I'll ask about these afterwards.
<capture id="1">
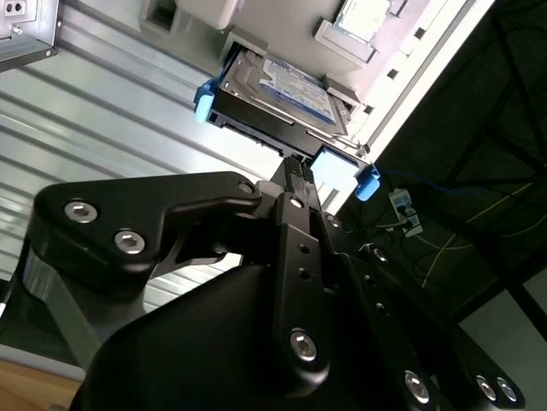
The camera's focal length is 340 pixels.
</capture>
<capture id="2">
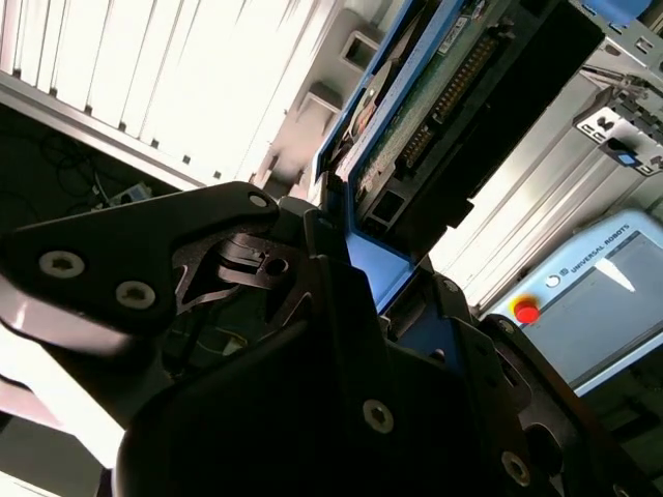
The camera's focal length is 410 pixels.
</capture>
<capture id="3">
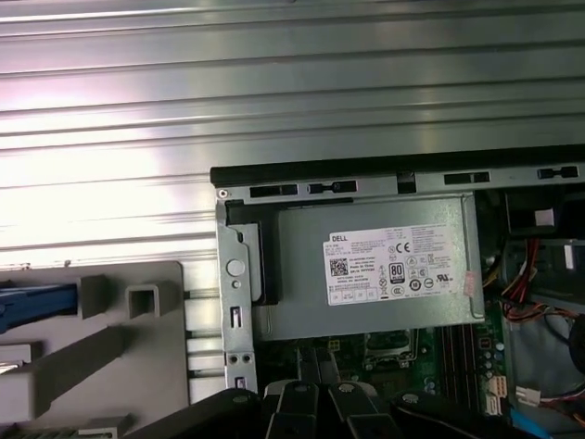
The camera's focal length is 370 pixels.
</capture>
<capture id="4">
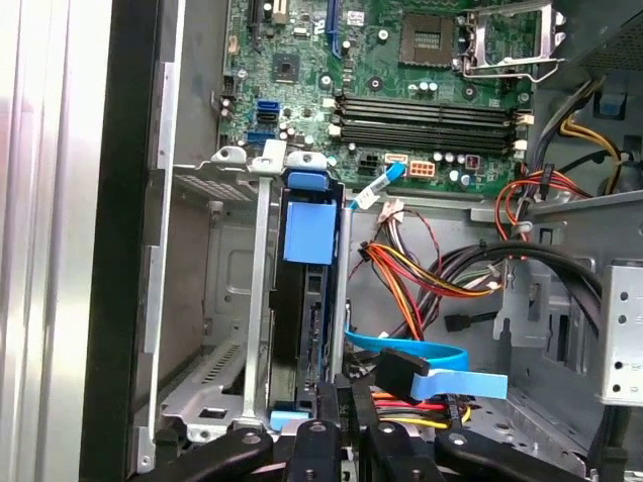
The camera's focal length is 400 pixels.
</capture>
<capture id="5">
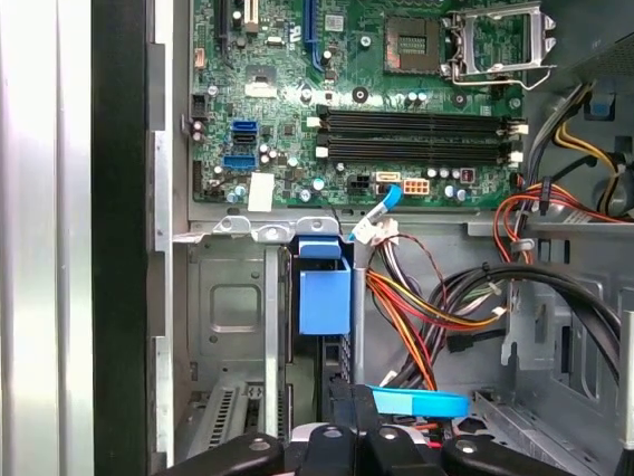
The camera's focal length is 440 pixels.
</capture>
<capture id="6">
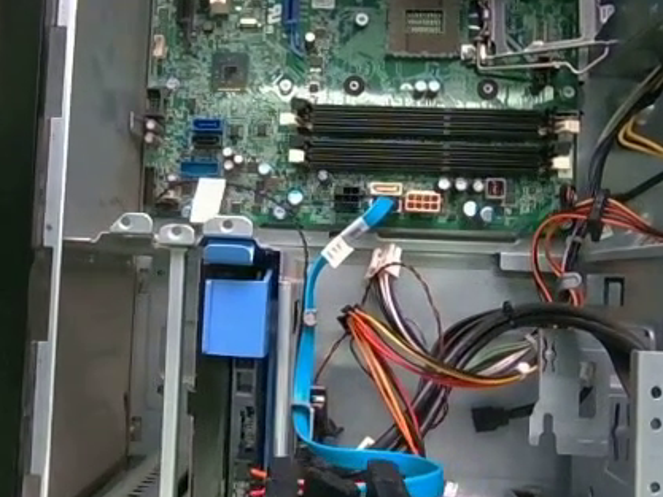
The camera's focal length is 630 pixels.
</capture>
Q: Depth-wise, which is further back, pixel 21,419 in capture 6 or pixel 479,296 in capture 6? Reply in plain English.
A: It would be pixel 479,296 in capture 6.
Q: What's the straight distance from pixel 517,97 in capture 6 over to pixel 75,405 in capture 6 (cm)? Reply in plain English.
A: 28.0 centimeters or so.
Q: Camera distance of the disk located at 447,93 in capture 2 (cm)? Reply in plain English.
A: Close to 11.5 centimeters.
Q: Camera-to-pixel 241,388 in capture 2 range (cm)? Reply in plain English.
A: Pixel 241,388 in capture 2 sits about 6.8 centimeters away.
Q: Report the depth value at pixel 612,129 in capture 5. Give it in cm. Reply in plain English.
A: I'd estimate 34.5 centimeters.
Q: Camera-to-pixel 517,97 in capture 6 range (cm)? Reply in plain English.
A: I'd say 35.6 centimeters.
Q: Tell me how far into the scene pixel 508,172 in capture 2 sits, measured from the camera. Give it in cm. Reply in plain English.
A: It's about 47.7 centimeters away.
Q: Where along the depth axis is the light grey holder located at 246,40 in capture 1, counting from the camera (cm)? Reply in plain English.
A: 27.1 centimeters.
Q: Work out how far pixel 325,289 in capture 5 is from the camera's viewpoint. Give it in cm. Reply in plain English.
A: 17.9 centimeters, roughly.
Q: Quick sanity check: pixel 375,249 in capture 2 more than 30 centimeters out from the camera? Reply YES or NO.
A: NO.
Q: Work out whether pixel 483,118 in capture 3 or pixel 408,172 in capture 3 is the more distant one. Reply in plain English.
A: Pixel 483,118 in capture 3, I'd say.
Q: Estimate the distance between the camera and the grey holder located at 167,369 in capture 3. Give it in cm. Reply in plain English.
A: I'd say 35.9 centimeters.
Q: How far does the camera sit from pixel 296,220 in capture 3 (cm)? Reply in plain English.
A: About 21.6 centimeters from the camera.
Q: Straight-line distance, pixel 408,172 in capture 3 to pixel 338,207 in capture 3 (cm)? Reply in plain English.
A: Straight line: 4.4 centimeters.
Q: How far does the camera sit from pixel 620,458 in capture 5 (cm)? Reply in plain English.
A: It's roughly 21.6 centimeters from the lens.
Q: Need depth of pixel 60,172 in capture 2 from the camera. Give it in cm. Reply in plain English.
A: About 136.1 centimeters from the camera.
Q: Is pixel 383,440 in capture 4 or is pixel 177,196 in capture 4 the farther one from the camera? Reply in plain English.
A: Pixel 177,196 in capture 4.
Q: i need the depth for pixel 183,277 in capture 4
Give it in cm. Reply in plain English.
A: Roughly 26.1 centimeters from the viewpoint.
